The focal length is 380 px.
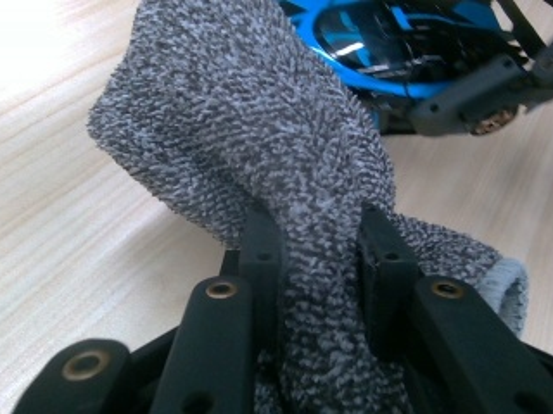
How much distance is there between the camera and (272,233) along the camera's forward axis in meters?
0.082

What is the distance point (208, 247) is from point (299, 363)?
11.4 centimetres

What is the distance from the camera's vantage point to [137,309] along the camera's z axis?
0.523 feet

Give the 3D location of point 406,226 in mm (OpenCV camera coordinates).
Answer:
(35, 5, 101)

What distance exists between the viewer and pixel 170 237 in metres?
0.177

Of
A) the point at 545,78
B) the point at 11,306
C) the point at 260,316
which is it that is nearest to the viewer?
the point at 260,316

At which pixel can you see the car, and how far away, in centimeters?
[417,52], 14.7 centimeters

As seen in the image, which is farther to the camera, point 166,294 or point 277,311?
point 166,294

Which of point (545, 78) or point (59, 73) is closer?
point (545, 78)

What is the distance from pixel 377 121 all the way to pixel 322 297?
3.57 inches

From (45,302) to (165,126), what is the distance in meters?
0.104

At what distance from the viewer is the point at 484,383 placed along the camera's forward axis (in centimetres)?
4.6

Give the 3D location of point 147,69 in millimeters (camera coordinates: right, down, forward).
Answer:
(-34, -36, 98)

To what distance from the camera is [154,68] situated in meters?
0.098

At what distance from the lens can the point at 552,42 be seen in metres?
0.128

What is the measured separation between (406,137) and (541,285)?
0.392 ft

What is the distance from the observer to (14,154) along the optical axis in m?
0.175

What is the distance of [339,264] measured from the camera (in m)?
0.079
